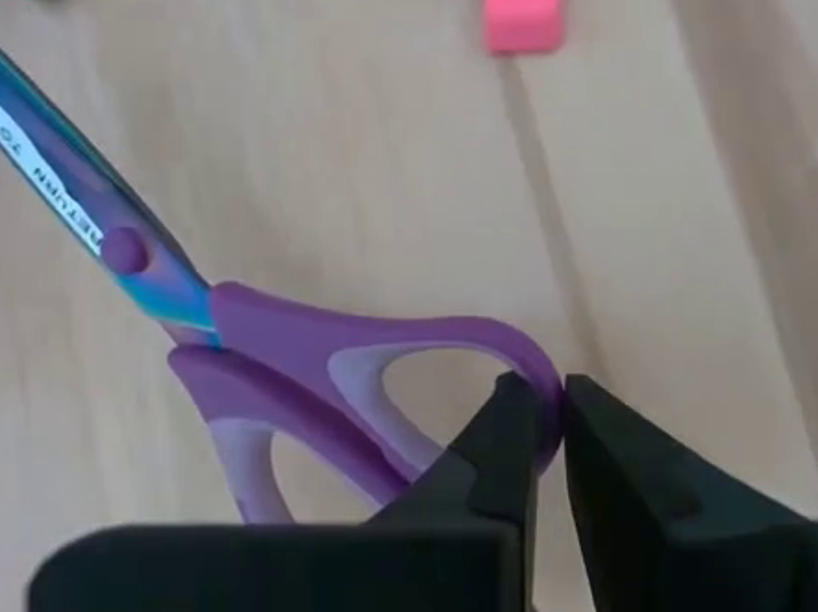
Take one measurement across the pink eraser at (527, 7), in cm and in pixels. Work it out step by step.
Real size ≈ 1.9 cm
Endpoints: (485, 7), (561, 7)
Size in pixels = 561 - 485 = 76 px
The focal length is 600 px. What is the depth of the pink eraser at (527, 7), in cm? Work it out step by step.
Depth = focal length · real size / size in pixels = 600 · 1.9 / 76 = 15.0 cm
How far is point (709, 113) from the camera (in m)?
0.148
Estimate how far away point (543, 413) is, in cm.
9.9
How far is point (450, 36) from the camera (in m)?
0.160
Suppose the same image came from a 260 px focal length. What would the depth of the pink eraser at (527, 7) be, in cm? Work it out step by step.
Depth = focal length · real size / size in pixels = 260 · 1.9 / 76 = 6.5 cm
